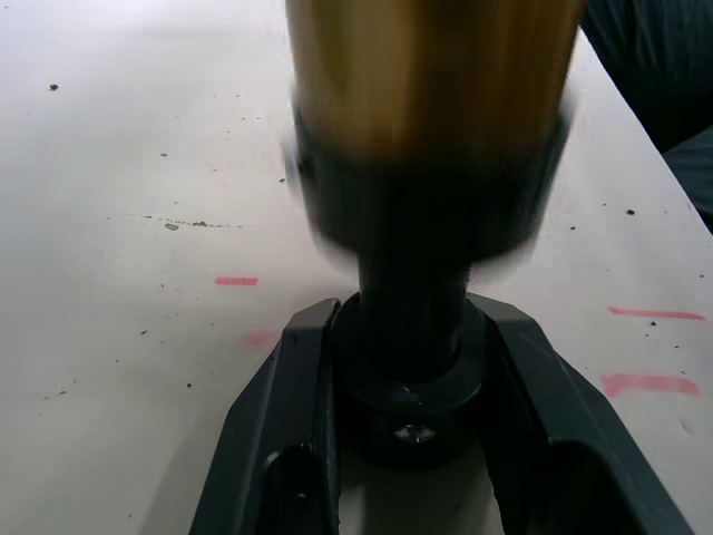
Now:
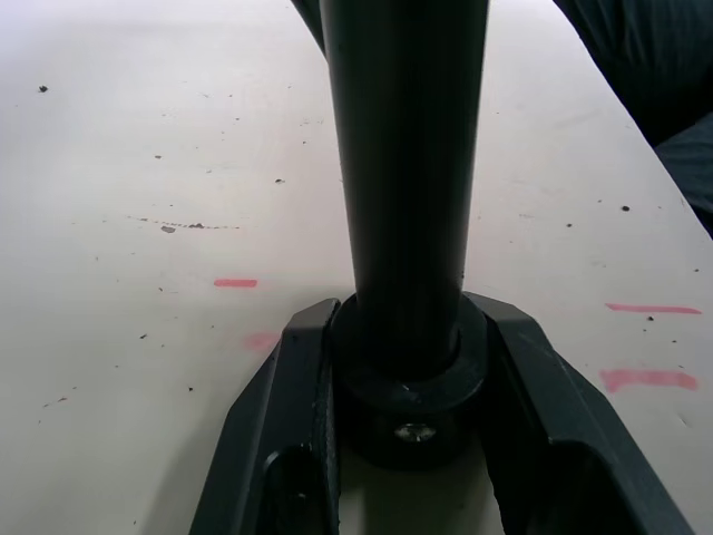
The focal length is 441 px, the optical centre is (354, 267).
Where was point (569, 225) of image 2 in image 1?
[573, 228]
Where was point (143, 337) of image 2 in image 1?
[143, 333]
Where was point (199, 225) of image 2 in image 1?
[203, 223]
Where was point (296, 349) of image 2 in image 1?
on the gripper
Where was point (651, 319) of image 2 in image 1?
[653, 324]
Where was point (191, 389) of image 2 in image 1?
[189, 386]
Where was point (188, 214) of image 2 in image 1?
[192, 212]
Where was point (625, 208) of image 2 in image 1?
[630, 212]
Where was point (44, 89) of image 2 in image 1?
[54, 88]
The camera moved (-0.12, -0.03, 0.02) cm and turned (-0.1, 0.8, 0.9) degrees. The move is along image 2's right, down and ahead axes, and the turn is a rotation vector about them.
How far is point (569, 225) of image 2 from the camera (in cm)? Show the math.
Match in image 1: (573, 228)
Lens distortion: small
Without the rotation = (573, 228) rotated by (0.1, -0.8, -0.9) degrees = (565, 224)
Disparity in x = 565 - 569 = -4 px, too small to triangulate
Depth ≈ 12.7 cm
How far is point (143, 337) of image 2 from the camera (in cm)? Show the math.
Match in image 1: (143, 333)
Lens distortion: small
Without the rotation = (143, 333) rotated by (0.1, -0.8, -0.9) degrees = (137, 336)
Disparity in x = 137 - 143 = -6 px, too small to triangulate
Depth ≈ 10.2 cm
